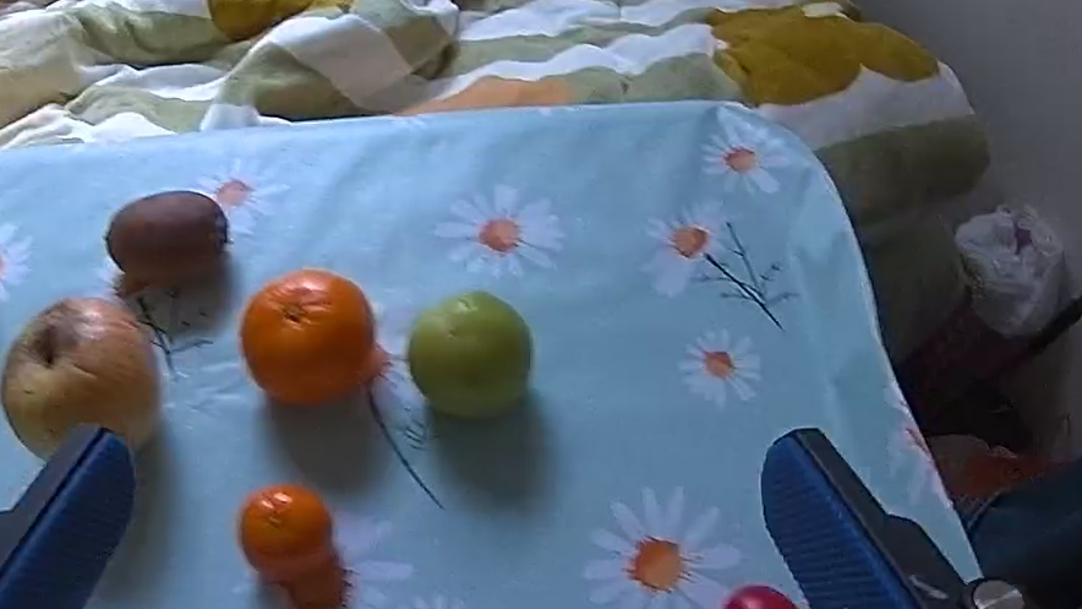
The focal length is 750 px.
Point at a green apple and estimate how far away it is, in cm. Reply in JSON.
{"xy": [471, 354], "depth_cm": 28.8}
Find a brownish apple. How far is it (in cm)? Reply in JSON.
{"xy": [82, 376], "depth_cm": 26.1}
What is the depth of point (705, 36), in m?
0.704
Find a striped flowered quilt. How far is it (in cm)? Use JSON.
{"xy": [257, 3], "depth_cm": 78.4}
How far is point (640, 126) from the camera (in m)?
0.435
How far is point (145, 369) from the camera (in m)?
0.285
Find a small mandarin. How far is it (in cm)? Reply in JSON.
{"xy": [288, 523], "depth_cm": 25.5}
